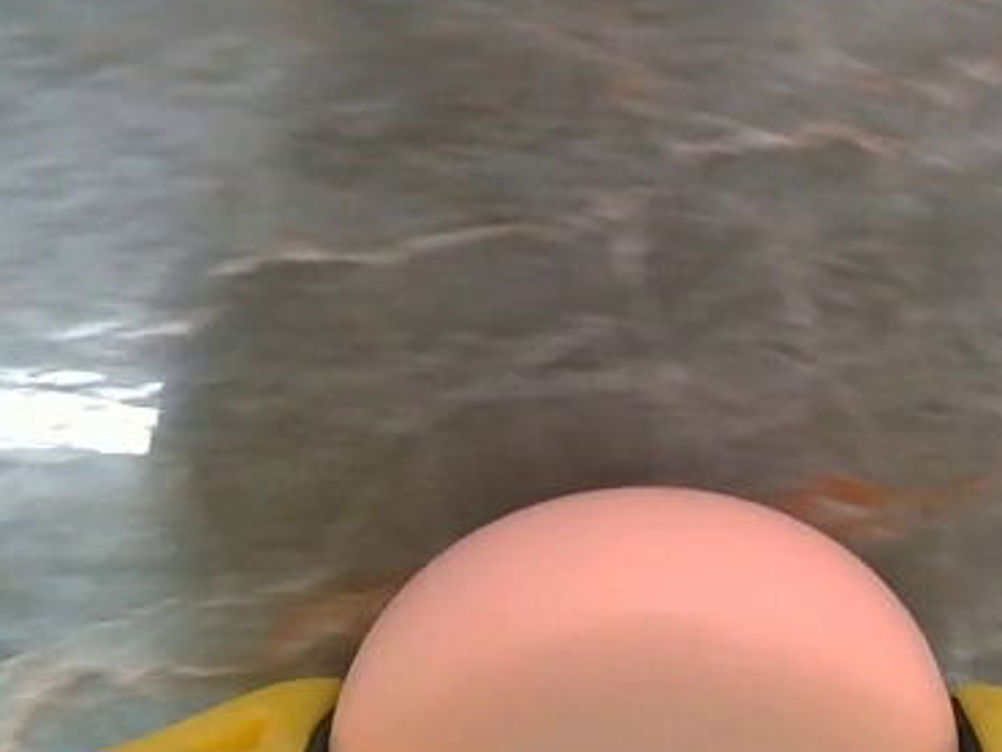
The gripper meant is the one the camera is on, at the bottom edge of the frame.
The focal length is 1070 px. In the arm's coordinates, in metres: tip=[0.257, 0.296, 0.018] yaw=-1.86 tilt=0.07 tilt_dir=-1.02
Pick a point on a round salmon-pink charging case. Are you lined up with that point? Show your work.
Round salmon-pink charging case: at (644, 745)
Spot straight below the gripper: (658, 740)
Error right in the image ≈ -0.002 m
Error up in the image ≈ 0.015 m
Image right, in the arm's axes = (cos(yaw), sin(yaw)) = (cos(-1.86), sin(-1.86)) = (-0.285, -0.958)
Image up, in the arm's axes = (-sin(yaw), cos(yaw)) = (0.958, -0.285)
Move = error right * image right + error up * image up = -0.002 * (-0.285, -0.958) + 0.015 * (0.958, -0.285) = (0.015, -0.002) m
Goal = tip + move = (0.257, 0.296) + (0.015, -0.002) = (0.272, 0.294) m
Distance to move = sqrt(0.015^2 + (-0.002)^2) = 0.015 m
Lined up (within 0.02 m)? 0.015 < 0.02, so yes
